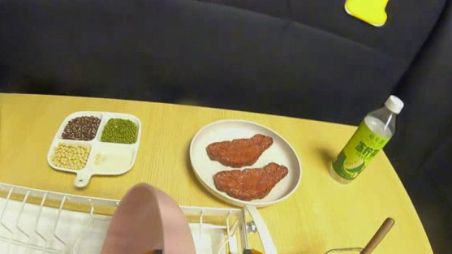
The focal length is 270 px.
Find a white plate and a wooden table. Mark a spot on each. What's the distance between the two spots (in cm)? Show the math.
White plate: at (286, 153), depth ≈ 47.7 cm
Wooden table: at (172, 120), depth ≈ 52.2 cm
Gap across the image ≈ 22.8 cm
Depth gap = 52.2 - 47.7 = 4.5 cm
Distance = √(gap across the image² + depth gap²) = √(22.8² + 4.5²) = 23.2 cm
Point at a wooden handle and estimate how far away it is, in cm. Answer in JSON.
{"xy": [371, 246], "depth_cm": 24.4}
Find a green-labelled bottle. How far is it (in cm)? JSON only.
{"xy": [365, 142], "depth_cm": 39.7}
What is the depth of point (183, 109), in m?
0.554
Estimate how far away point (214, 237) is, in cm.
34.1
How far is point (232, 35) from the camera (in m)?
0.520
